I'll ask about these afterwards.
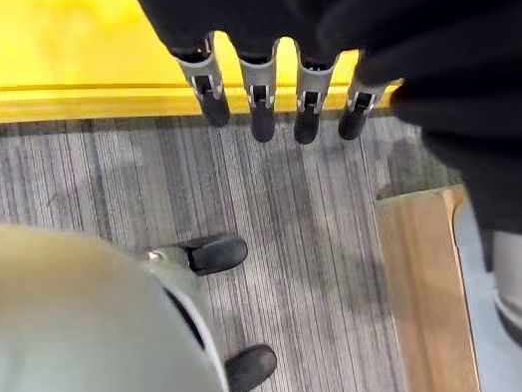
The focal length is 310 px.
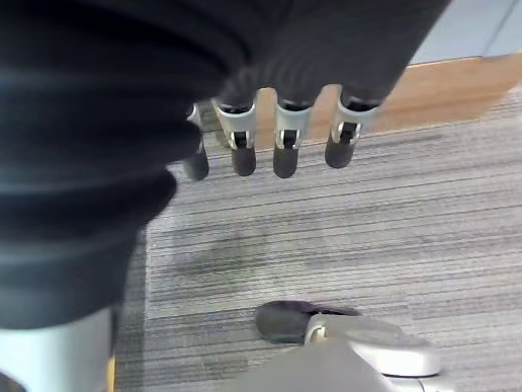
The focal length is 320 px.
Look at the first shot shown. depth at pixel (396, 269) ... 25.4 inches
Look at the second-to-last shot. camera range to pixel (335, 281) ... 23.9 inches
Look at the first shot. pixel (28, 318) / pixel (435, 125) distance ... 5.5 inches
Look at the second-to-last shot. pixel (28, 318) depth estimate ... 4.3 inches
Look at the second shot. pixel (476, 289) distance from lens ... 20.8 inches
